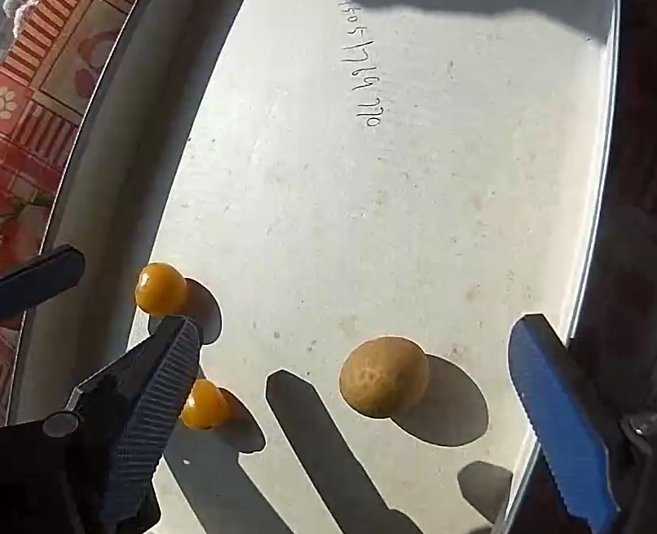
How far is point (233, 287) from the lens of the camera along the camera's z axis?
19.7cm

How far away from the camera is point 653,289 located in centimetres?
14.2

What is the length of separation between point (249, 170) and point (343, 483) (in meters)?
0.128

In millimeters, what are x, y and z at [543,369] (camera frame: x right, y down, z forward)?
(45, 23, 99)

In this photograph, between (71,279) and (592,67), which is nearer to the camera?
(592,67)

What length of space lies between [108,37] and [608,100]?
24.7 centimetres

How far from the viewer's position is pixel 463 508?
0.506 ft

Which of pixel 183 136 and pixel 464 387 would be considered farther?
pixel 183 136

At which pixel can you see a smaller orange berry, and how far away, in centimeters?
(204,404), 17.9 centimeters

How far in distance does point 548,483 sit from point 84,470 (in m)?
0.141

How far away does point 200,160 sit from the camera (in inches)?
8.39

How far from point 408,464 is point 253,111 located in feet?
0.505

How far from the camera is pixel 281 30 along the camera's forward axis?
20.7cm

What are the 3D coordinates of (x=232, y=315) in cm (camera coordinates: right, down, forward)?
(-3.8, 1.9, 19.6)

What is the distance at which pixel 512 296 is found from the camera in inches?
6.21

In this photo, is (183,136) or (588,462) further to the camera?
(183,136)

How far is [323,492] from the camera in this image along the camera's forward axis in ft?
0.567

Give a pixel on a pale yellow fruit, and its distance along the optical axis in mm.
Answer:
(383, 376), 146 mm

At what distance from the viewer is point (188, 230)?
210 mm
